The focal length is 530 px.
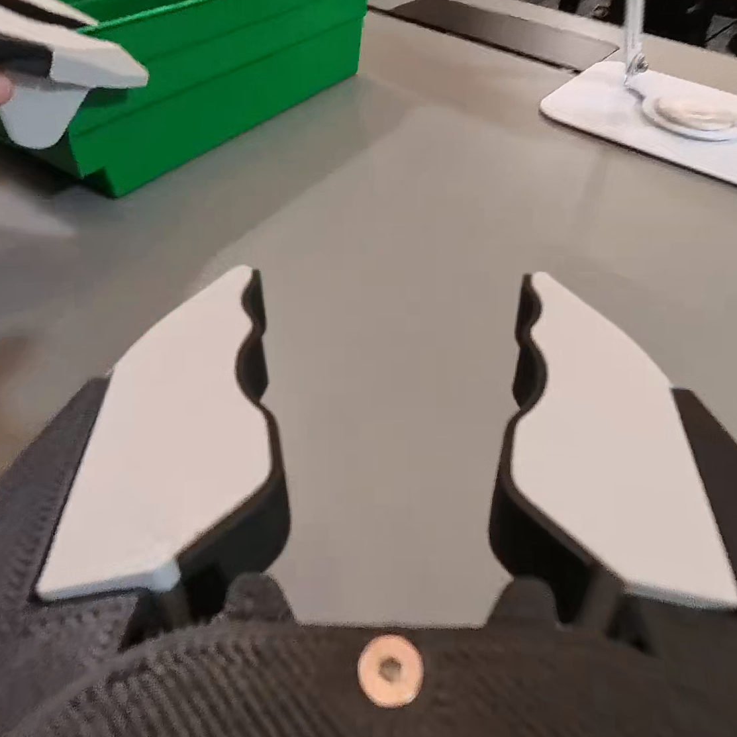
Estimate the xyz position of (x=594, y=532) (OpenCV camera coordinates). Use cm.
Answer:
(2.9, 2.0, 7.0)

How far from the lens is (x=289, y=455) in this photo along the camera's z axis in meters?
0.228

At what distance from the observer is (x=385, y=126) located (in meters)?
0.407

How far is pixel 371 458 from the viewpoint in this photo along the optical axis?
227mm

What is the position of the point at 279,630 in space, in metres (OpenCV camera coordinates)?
(-0.009, 0.025, 0.058)

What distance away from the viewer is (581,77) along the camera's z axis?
473 millimetres

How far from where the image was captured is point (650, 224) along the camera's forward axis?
33.2 cm

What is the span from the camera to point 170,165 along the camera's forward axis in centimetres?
35.4

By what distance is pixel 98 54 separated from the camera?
0.245m

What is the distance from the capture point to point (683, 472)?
7.6 cm

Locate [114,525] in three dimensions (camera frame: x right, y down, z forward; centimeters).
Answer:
(-3.2, 1.9, 7.2)

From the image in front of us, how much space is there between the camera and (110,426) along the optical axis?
0.279 ft
